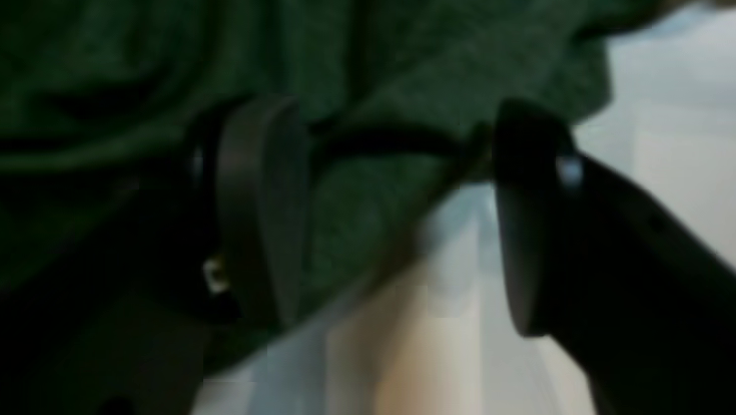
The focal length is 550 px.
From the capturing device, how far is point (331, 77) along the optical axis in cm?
13.2

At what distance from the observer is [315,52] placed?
134mm

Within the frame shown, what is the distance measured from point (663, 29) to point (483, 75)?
0.07 meters

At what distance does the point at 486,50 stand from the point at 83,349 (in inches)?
3.53

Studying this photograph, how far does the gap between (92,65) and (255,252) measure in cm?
7.4

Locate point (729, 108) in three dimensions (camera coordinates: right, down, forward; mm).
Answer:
(96, -26, 139)

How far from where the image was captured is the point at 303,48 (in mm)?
134

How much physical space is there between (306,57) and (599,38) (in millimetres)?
77

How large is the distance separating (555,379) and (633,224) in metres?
0.09

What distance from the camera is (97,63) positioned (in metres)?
0.13

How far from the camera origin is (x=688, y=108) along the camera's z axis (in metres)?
0.14

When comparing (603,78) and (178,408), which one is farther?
(603,78)

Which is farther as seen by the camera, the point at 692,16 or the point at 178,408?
the point at 692,16

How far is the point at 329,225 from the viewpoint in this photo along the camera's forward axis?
0.12 m

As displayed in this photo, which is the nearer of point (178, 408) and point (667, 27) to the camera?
point (178, 408)

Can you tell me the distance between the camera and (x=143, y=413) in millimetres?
78

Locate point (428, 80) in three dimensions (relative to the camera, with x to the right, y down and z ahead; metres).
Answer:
(0.012, -0.026, 0.111)

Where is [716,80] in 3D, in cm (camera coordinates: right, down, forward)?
(9.3, -3.4, 13.9)

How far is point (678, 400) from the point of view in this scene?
6.4cm

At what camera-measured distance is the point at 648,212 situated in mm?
75
